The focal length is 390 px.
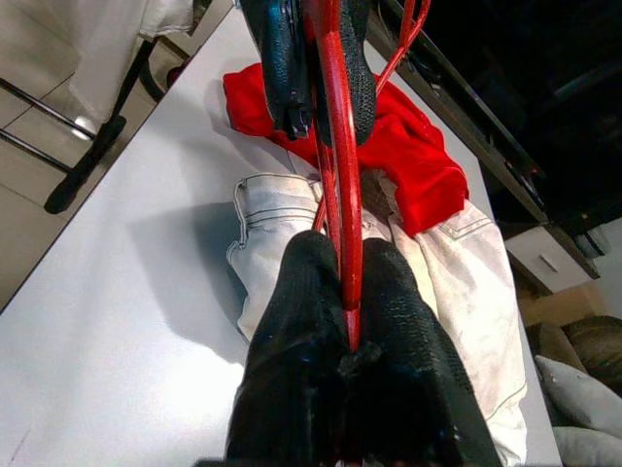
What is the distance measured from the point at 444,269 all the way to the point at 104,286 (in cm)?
29.3

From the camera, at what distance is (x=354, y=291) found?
0.223 ft

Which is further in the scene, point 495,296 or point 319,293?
point 495,296

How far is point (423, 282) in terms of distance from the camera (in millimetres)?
351

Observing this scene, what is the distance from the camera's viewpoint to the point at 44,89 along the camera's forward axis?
3.424 ft

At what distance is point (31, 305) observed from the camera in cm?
21.7

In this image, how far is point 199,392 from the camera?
258mm

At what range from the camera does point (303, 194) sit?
0.940 ft

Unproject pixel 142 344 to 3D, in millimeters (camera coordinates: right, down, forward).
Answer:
(-105, 73, 247)

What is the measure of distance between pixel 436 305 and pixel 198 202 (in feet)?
0.748

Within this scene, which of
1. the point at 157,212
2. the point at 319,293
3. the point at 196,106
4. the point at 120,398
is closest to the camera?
the point at 319,293

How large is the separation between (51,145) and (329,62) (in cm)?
115.0

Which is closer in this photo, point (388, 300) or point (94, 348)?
point (388, 300)

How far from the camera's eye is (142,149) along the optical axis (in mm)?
321

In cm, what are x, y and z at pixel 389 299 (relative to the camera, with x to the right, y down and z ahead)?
(1.3, 1.2, 6.6)

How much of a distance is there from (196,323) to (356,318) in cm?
23.6

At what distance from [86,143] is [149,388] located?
1.030 m

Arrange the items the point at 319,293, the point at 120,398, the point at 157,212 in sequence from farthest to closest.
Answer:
the point at 157,212, the point at 120,398, the point at 319,293

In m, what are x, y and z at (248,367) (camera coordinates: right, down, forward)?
(-0.010, 0.022, 0.062)

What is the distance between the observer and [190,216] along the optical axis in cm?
32.0

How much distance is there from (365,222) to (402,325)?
0.356 m

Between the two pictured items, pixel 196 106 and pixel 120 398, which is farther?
pixel 196 106

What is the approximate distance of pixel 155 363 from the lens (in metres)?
0.248
